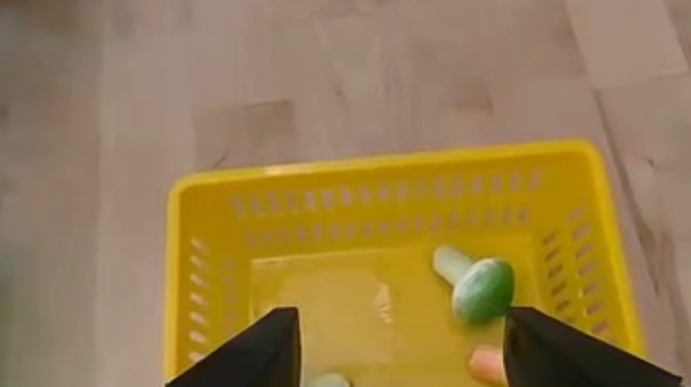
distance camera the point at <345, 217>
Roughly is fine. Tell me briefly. I'd say 25 centimetres.
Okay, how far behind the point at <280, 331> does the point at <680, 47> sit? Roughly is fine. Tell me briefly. 21 centimetres farther.
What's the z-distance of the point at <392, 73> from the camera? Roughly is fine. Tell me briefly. Depth: 31 centimetres.
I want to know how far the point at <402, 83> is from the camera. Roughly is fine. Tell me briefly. Around 31 centimetres.
